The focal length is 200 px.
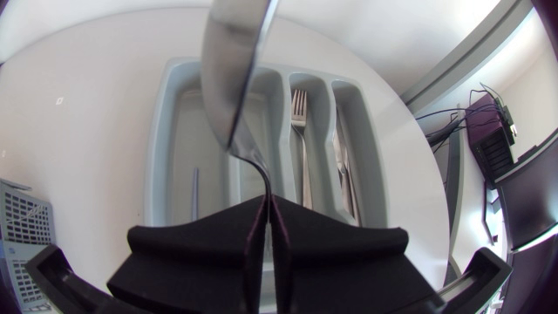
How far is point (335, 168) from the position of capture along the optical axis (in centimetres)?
25.1

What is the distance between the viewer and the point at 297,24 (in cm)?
41.1

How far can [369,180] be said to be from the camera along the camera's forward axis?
25.3 cm

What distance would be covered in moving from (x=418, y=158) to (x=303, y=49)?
34.7 centimetres

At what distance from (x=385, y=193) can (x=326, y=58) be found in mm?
296

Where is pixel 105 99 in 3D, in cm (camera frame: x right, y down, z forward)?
(-25.6, -7.3, 21.9)

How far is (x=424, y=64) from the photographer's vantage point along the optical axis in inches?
21.78

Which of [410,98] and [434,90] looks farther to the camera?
[410,98]

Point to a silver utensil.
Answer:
[235,71]

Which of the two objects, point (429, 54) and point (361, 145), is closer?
point (361, 145)

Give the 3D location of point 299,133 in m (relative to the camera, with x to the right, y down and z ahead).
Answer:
(0.040, -0.018, 0.277)

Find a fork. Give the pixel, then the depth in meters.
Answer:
[299,113], 0.282 meters

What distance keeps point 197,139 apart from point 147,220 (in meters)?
0.120

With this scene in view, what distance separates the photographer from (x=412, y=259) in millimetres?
253

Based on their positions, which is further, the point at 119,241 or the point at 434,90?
the point at 434,90

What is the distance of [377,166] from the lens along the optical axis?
24.4 centimetres

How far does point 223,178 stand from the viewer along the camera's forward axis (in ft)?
0.743

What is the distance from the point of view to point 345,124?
0.305 meters

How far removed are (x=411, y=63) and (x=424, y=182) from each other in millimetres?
493
